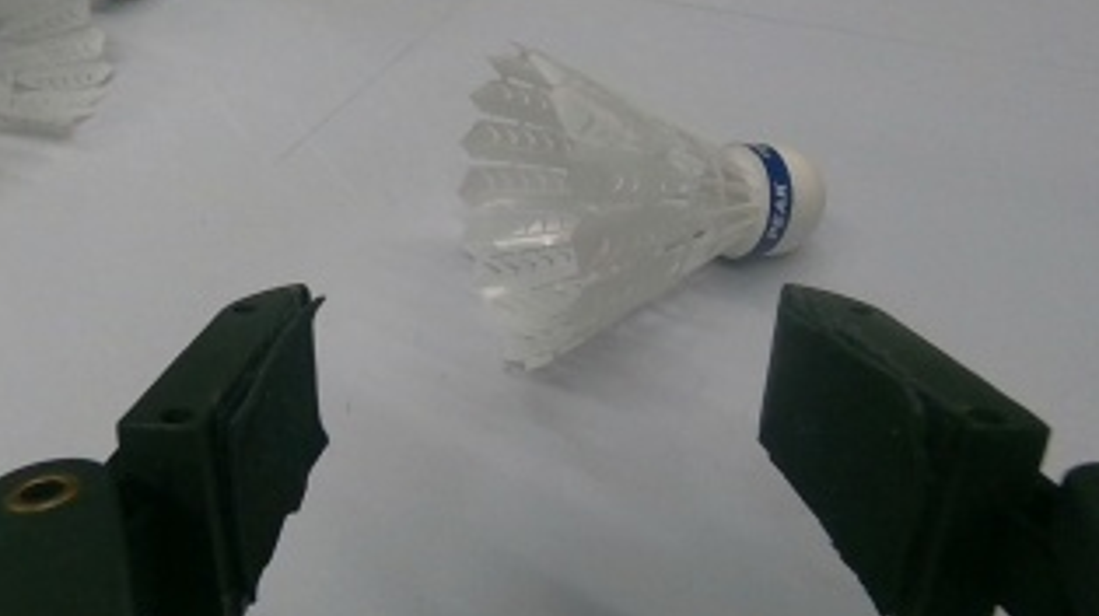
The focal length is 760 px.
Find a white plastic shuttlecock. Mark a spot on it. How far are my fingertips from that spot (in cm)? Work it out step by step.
Where the fingertips would meet: at (540, 376), depth ≈ 11.2 cm
White plastic shuttlecock: at (610, 201), depth ≈ 13.6 cm
Forward = object depth - fingertip depth = 13.6 - 11.2 = 2.4 cm
Right of the fingertips ≈ 1.4 cm
Down from the fingertips ≈ -3.0 cm
Straight-line distance = √(forward² + right² + down²) = √(2.4² + 1.4² + (-3.0)²) = 4.1 cm
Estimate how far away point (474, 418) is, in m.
0.16
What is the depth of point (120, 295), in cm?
19.1
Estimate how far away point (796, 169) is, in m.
0.17
